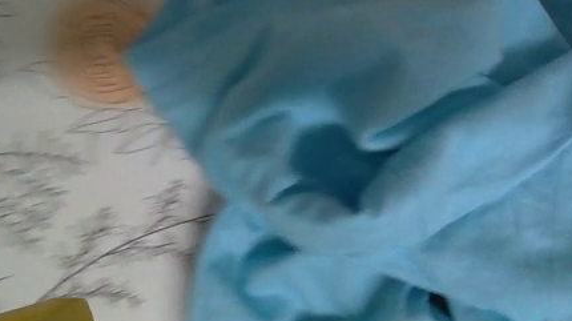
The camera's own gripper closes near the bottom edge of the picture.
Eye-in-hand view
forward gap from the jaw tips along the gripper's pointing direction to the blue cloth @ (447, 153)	6.4 cm
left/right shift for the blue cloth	3.0 cm right
